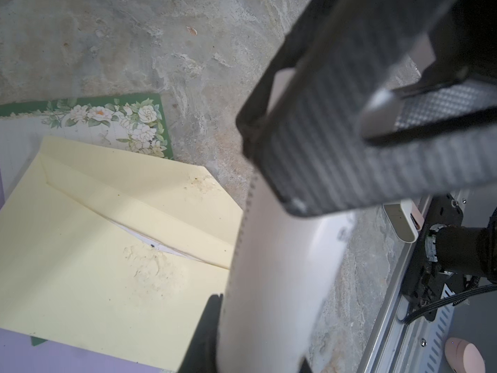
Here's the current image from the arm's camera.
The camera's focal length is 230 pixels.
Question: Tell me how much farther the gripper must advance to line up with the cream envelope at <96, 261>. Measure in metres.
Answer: The gripper's remaining advance to be level with the cream envelope at <96, 261> is 0.078 metres.

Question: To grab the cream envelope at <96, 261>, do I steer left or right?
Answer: The cream envelope at <96, 261> is positioned to the gripper's left.

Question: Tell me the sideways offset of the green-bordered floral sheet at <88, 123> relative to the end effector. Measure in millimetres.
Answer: The sideways correction needed to align the end effector with the green-bordered floral sheet at <88, 123> is 126 millimetres to the left.

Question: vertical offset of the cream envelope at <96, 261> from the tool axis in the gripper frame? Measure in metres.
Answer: For the arm to point straight at the cream envelope at <96, 261>, its up/down shift in the tool frame is 0.053 metres down.

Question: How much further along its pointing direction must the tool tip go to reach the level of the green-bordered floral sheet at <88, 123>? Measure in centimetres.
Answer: The approach-axis offset between the TCP and the green-bordered floral sheet at <88, 123> is 13.9 centimetres.

